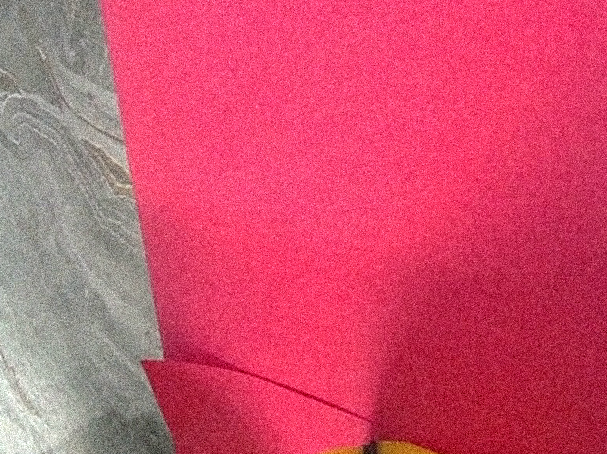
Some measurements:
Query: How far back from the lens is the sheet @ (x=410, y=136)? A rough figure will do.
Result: The sheet @ (x=410, y=136) appears at a camera distance of 8 cm.
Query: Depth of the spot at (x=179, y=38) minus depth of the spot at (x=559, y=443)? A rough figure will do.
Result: Seen from the camera, the spot at (x=179, y=38) lies further off than the spot at (x=559, y=443) by about 3 cm.
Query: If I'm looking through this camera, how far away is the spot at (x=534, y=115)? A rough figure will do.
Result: The range from the camera to the spot at (x=534, y=115) is 6 cm.
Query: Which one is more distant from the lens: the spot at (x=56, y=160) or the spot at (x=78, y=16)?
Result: When the spot at (x=56, y=160) and the spot at (x=78, y=16) are compared by camera distance, the farther is the spot at (x=56, y=160).
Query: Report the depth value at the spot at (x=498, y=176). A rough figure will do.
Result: The distance between the lens and the spot at (x=498, y=176) is 7 cm.
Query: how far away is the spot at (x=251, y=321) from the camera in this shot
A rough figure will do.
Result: Along the camera's viewing axis, the spot at (x=251, y=321) is 11 cm out.
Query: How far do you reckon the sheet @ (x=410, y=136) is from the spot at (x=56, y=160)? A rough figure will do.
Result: From the sheet @ (x=410, y=136) to the spot at (x=56, y=160) it is 10 cm.
